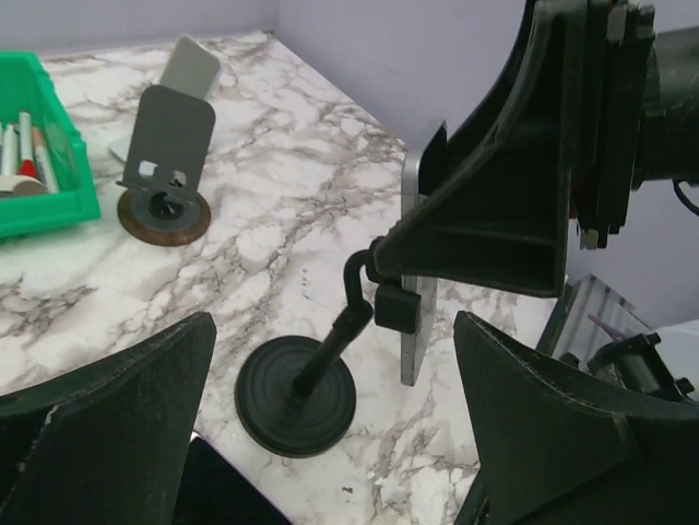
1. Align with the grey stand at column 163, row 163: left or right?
Left, as far as I can tell.
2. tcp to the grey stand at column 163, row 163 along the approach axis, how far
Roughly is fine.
Close to 25cm.
